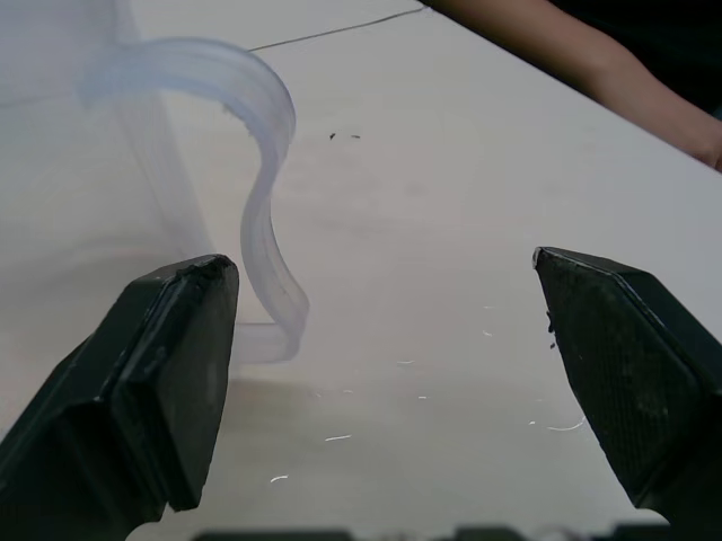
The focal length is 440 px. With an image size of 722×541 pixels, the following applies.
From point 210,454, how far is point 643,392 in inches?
2.74

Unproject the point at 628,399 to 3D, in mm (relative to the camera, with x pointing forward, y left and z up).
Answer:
(68, -41, -20)

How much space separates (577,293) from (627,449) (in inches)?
1.07

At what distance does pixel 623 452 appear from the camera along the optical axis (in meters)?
0.069

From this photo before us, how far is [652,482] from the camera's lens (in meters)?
0.064

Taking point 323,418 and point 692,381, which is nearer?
point 692,381

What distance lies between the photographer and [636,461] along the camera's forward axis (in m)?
0.066

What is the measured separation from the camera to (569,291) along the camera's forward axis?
0.085m

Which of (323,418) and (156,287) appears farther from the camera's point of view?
(323,418)

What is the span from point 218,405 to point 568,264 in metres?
0.071

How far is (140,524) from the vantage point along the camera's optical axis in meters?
0.064

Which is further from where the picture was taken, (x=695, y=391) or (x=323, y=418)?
(x=323, y=418)

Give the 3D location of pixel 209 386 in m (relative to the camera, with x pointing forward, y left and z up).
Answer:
(0.075, 0.026, -0.020)

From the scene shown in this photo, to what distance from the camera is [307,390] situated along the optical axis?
0.480ft

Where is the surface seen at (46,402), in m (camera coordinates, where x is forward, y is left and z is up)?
(0.055, 0.040, -0.017)

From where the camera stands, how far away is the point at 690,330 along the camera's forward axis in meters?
0.062

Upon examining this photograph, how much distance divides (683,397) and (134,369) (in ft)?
0.237

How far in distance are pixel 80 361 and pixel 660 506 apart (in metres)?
0.084

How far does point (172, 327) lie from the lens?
0.210 ft

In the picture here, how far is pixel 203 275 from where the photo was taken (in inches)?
3.07

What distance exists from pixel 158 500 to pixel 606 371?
0.073m
